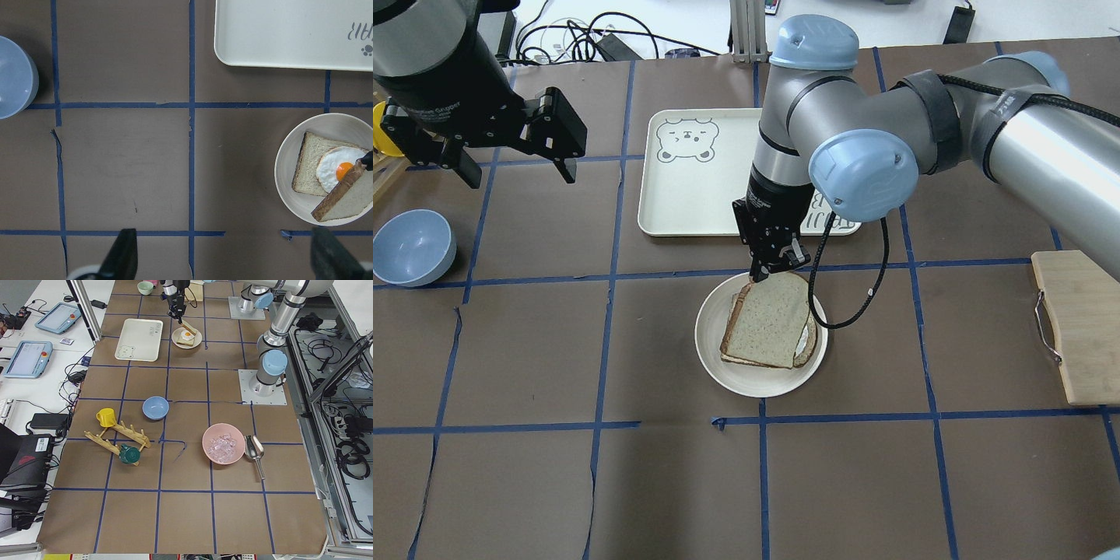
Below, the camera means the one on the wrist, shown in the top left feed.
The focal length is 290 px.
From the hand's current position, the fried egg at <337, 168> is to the right.
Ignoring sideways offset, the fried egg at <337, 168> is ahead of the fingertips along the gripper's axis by 32.9cm.
